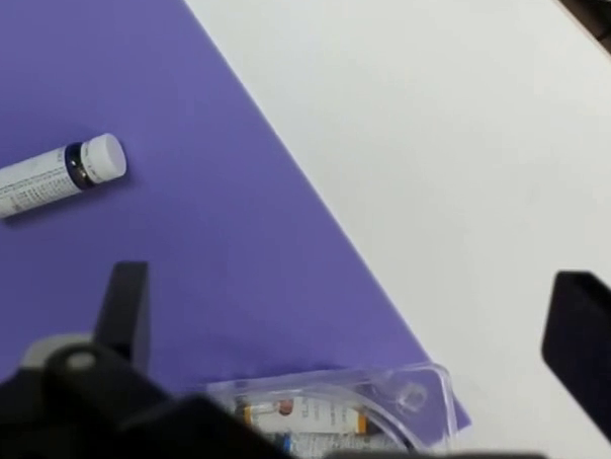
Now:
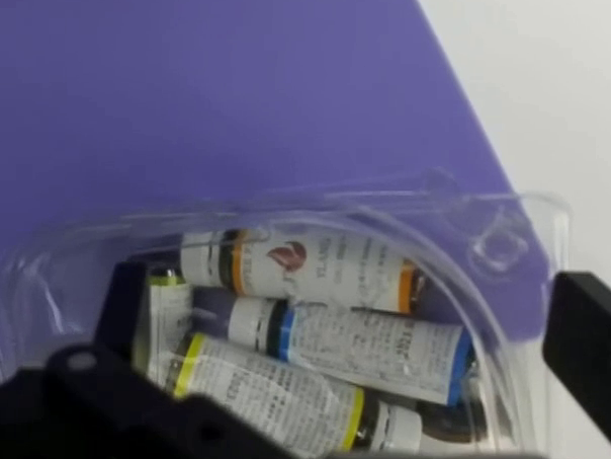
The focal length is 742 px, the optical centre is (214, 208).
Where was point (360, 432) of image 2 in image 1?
out of view
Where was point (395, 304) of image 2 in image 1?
[356, 428]
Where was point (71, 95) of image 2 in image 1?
hidden
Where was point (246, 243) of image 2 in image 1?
[253, 405]
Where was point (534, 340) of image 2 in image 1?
[447, 442]
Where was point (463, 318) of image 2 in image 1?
[400, 436]
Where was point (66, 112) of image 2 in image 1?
hidden
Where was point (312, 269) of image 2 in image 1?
[299, 412]
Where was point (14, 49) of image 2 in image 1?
[64, 273]
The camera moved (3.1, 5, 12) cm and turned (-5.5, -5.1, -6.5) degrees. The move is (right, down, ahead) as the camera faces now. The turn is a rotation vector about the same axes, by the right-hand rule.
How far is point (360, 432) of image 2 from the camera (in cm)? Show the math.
In image 1: out of view, so can't triangulate
Estimated depth ~ 22.6 cm
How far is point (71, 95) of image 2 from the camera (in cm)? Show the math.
In image 1: hidden, so can't triangulate
Estimated depth ~ 27.8 cm
